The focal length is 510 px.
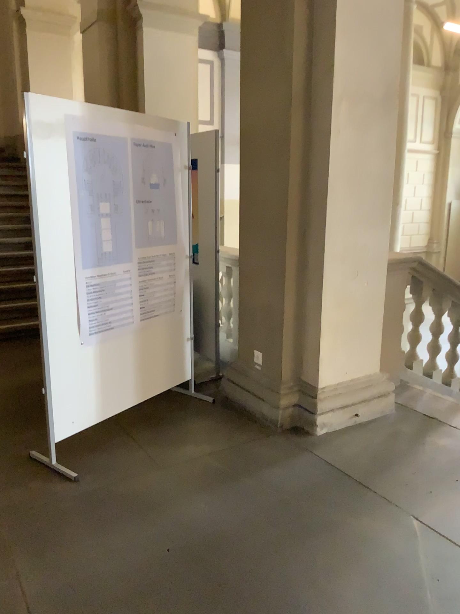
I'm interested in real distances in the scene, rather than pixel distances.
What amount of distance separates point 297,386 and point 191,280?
1.39m

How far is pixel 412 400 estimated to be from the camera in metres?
3.68

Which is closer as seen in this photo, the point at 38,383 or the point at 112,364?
the point at 112,364

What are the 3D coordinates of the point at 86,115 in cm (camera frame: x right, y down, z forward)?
(-77, -101, 271)

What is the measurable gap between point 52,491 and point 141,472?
45cm

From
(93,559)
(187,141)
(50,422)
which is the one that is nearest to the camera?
(93,559)

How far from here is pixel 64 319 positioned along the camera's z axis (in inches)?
107

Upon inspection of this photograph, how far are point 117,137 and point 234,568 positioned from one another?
227 cm

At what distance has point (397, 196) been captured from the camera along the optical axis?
3.34 m

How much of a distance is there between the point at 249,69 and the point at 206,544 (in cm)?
278

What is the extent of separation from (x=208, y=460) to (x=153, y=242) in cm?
137

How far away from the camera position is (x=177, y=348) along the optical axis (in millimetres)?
3604

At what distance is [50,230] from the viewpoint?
263cm

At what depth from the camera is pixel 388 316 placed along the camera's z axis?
3688 mm

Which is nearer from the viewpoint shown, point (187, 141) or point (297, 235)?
point (297, 235)

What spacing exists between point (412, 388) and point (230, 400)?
1377mm

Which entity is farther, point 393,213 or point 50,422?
point 393,213

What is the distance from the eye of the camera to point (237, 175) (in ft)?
11.7

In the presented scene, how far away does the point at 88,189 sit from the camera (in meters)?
2.77

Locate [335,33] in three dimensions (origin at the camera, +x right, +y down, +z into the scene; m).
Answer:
(0.59, -1.52, 2.85)

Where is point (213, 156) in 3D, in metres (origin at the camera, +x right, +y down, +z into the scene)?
(-0.14, -1.15, 3.93)

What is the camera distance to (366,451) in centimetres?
298

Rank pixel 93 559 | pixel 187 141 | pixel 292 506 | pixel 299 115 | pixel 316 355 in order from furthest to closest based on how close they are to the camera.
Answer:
pixel 187 141 > pixel 316 355 > pixel 299 115 > pixel 292 506 > pixel 93 559
